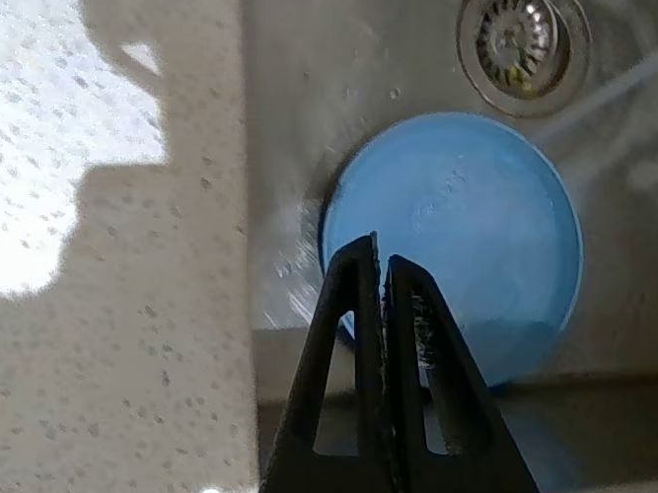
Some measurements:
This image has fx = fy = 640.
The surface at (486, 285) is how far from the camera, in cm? 47.7 cm
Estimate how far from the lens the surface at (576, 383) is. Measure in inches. 19.5 in
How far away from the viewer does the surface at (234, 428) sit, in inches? 8.9 in
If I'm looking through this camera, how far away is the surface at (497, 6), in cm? 52.5 cm
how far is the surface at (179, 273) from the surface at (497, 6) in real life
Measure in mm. 403 mm
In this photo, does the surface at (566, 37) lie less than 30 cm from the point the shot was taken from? nope
